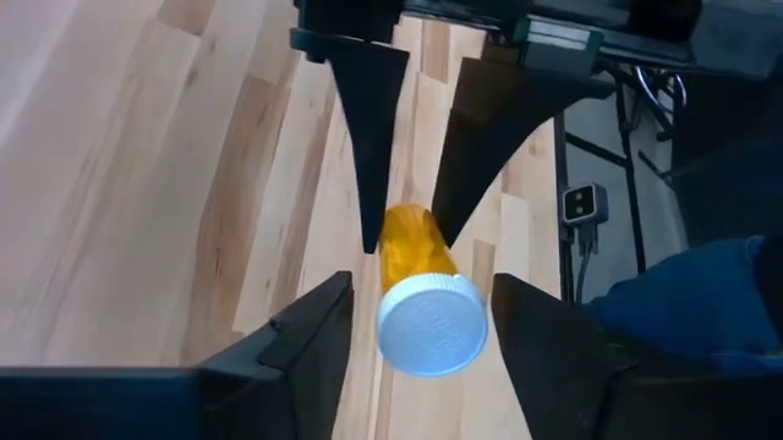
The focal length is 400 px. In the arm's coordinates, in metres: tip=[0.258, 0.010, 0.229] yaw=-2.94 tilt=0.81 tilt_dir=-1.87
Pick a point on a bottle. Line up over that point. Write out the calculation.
Bottle: pixel (422, 300)
Spot straight below the gripper: (430, 292)
Gap right in the image ~ -0.008 m
Gap up in the image ~ -0.003 m
Image right, in the arm's axes = (cos(yaw), sin(yaw)) = (cos(-2.94), sin(-2.94)) = (-0.980, -0.200)
Image up, in the arm's axes = (-sin(yaw), cos(yaw)) = (0.200, -0.980)
Move = gap right * image right + gap up * image up = -0.008 * (-0.980, -0.200) + (-0.003) * (0.200, -0.980) = (0.007, 0.005) m
New position = tip + move = (0.258, 0.010) + (0.007, 0.005) = (0.265, 0.015) m
Length of the move = sqrt(0.007**2 + 0.005**2) = 0.009 m
Lined up to begin with (within 0.02 m)? 0.009 < 0.02, so yes
